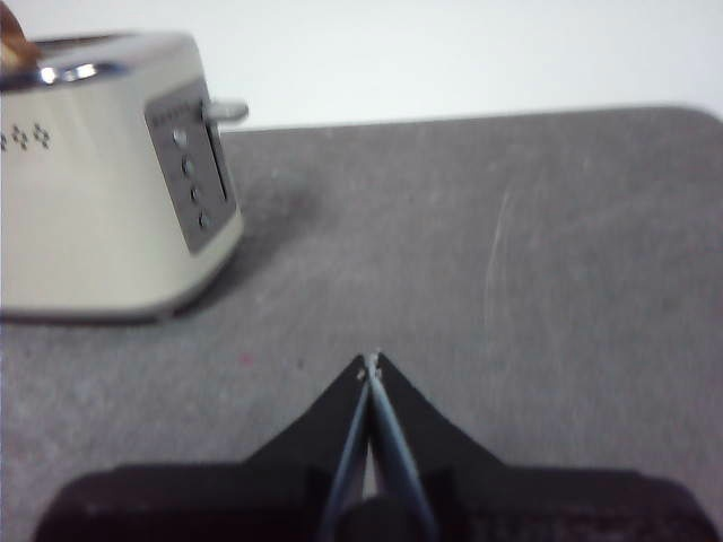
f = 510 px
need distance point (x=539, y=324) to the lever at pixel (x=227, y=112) Just about 25.6 centimetres.
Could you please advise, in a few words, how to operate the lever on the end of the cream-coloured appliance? Press down gently from above.
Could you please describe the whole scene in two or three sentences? A cream-coloured toaster with a dark control panel and a lever stands on the left of a speckled grey surface, with something brown showing at its top. The rest of the surface is mostly empty, apart from a thin pale streak and a small reddish spot, and the background behind it is plain white. The dark gripper is visible at the bottom of the picture.
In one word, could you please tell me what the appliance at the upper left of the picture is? Toaster
